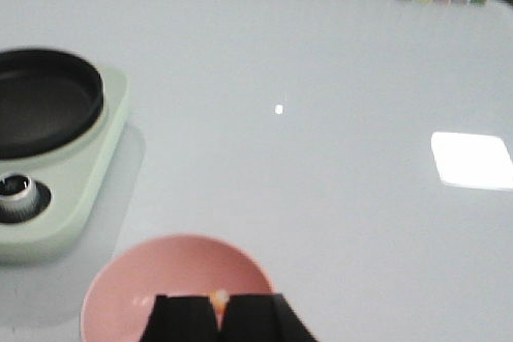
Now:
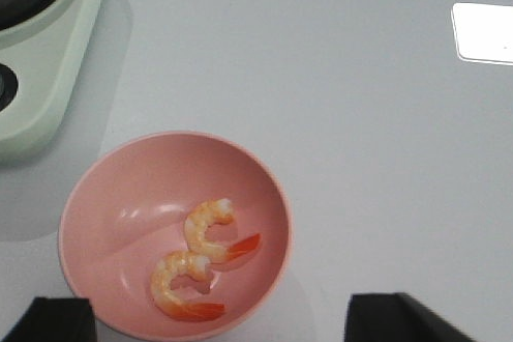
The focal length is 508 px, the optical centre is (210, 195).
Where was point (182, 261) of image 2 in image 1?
out of view
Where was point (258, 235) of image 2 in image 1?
hidden
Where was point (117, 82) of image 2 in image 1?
[129, 196]
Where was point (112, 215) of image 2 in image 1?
[123, 304]
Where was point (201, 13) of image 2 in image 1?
[200, 143]
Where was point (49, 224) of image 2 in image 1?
[66, 314]
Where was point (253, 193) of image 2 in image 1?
[243, 285]
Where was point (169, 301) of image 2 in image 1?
out of view
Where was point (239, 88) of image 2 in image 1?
[231, 202]
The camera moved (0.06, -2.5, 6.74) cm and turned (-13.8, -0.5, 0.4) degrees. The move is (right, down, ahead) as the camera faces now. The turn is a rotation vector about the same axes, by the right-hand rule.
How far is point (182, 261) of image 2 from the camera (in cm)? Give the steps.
Match in image 1: out of view, so can't triangulate
Depth by eye ≈ 33.2 cm
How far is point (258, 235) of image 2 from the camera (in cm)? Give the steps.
Match in image 1: hidden, so can't triangulate
Depth by eye ≈ 32.9 cm
